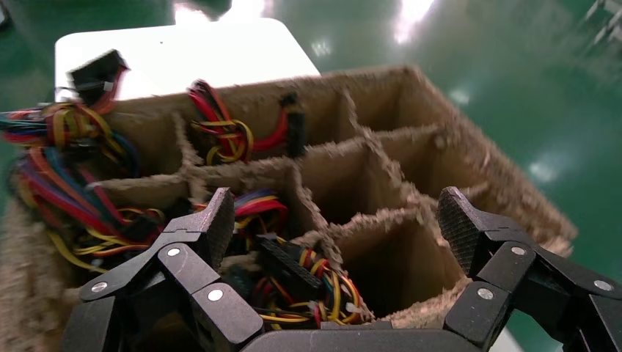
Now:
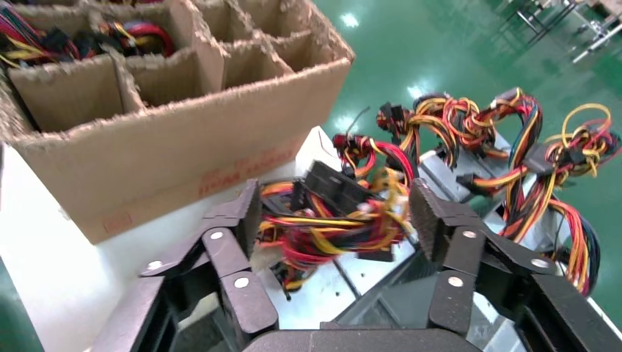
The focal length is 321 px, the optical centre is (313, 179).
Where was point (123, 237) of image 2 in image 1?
out of view
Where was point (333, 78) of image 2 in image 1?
hidden
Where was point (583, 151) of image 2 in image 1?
out of view
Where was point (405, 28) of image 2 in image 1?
[538, 109]
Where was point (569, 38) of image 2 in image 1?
out of view
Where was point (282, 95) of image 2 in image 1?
hidden
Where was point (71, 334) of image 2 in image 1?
out of view
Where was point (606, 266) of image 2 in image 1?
out of view
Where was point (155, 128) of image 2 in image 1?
out of view
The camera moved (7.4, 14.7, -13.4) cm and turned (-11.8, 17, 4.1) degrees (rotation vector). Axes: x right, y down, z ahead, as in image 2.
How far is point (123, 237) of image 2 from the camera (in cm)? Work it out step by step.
In image 1: out of view, so can't triangulate
Depth by eye: about 46.6 cm
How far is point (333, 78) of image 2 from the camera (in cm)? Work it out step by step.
In image 1: hidden, so can't triangulate
Depth by eye: about 44.1 cm
